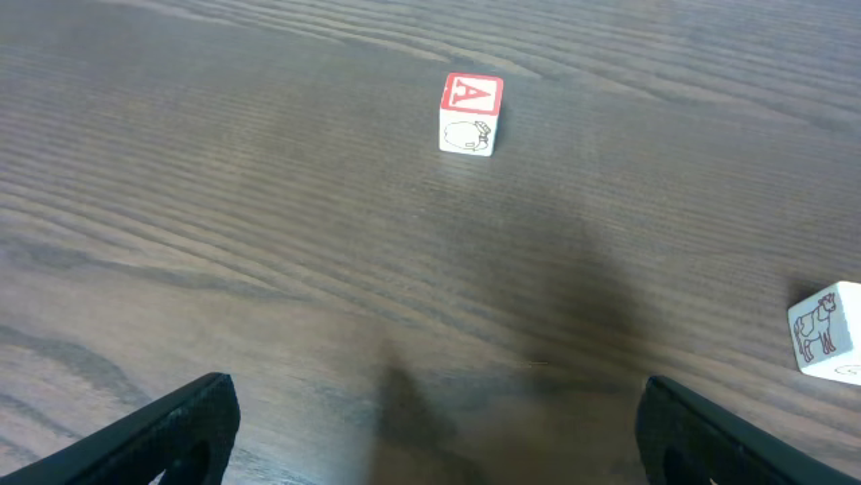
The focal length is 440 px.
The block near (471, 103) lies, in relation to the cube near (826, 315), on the left side of it in the image.
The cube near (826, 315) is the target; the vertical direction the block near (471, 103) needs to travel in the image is down.
